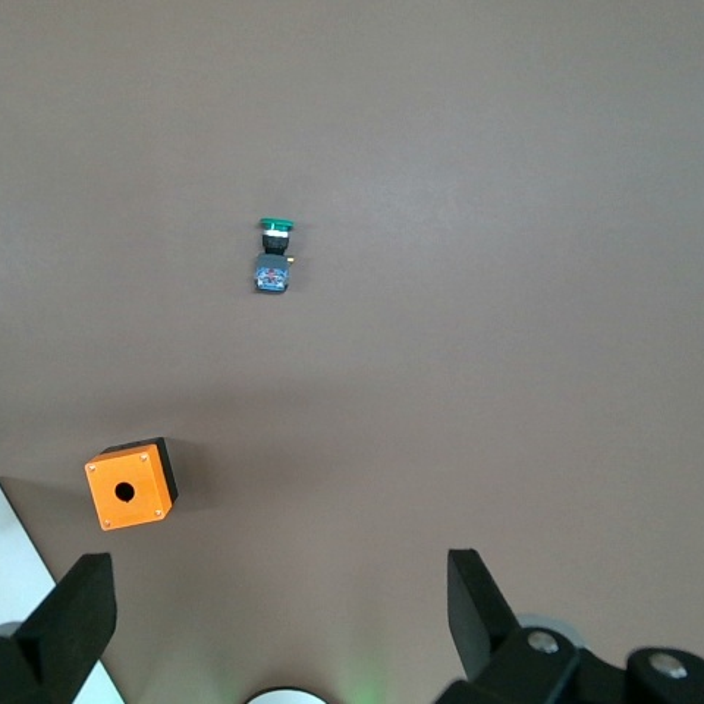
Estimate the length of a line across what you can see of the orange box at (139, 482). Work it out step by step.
True size ~ 8.8 cm
Edges: (91, 495), (172, 474)
Size in the image = sqrt((172 - 91)**2 + (495 - 474)**2) = 84 px
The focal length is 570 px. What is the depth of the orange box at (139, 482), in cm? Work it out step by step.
Depth = focal length * true size / size in the image = 570 * 8.8 / 84 = 59.7 cm
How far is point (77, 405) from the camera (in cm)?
66.7
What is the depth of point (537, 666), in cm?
9.8
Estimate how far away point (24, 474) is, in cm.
67.8
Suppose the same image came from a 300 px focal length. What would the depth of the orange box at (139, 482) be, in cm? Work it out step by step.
Depth = focal length * true size / size in the image = 300 * 8.8 / 84 = 31.4 cm
